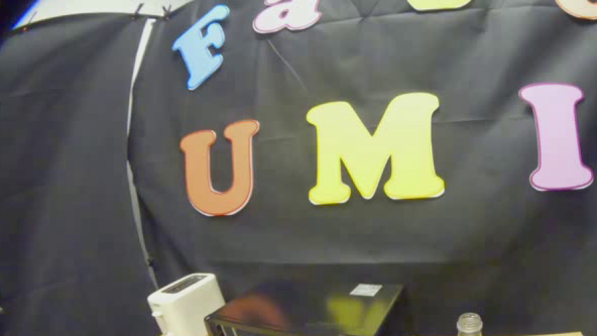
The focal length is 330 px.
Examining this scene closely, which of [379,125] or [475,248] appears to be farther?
[379,125]

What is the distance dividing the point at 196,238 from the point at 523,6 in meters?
1.283

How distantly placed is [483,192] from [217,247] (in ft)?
2.697

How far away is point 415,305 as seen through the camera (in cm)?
71.6

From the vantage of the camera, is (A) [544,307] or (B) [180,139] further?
(B) [180,139]

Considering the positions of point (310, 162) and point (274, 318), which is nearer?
point (274, 318)

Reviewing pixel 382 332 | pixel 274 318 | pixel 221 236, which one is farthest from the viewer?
pixel 221 236

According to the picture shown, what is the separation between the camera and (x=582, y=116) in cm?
54.9

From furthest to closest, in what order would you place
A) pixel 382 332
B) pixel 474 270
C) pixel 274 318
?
pixel 474 270
pixel 274 318
pixel 382 332

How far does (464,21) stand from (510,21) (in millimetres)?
126

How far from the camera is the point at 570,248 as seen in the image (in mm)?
538

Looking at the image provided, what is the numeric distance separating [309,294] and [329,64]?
68.2cm

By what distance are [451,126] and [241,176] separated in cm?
61.1

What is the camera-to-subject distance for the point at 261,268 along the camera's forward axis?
939mm

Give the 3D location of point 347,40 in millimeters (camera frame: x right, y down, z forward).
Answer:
(105, -418, 875)

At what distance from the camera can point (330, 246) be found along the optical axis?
33.15 inches

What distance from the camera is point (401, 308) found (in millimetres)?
529

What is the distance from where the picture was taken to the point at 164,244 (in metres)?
1.157

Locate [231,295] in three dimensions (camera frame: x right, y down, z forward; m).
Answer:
(-0.250, 0.449, 0.997)

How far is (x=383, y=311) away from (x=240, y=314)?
0.880ft

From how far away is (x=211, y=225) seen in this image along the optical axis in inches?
40.81

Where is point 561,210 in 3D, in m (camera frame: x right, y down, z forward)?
(0.595, 0.087, 0.561)

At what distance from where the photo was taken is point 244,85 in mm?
996
